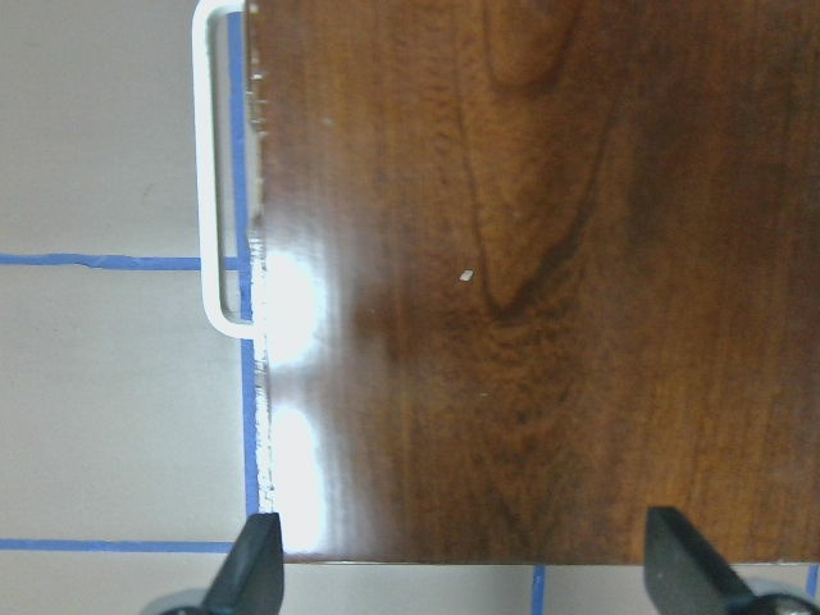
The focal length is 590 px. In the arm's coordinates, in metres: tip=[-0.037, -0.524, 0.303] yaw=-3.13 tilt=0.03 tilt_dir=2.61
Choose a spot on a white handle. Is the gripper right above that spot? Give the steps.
White handle: pixel (212, 301)
Where the gripper would land: (437, 413)
Error right in the image: about -0.111 m
Error up in the image: about 0.045 m
Image right, in the arm's axes = (cos(yaw), sin(yaw)) = (cos(-3.13), sin(-3.13)) = (-1.000, -0.012)
Image up, in the arm's axes = (-sin(yaw), cos(yaw)) = (0.012, -1.000)
Move = error right * image right + error up * image up = -0.111 * (-1.000, -0.012) + 0.045 * (0.012, -1.000) = (0.112, -0.044) m
Target = tip + move = (-0.037, -0.524) + (0.112, -0.044) = (0.075, -0.568) m
Distance to move = sqrt(0.112^2 + (-0.044)^2) = 0.120 m
Lined up (within 0.02 m)? 0.120 >= 0.02, so no
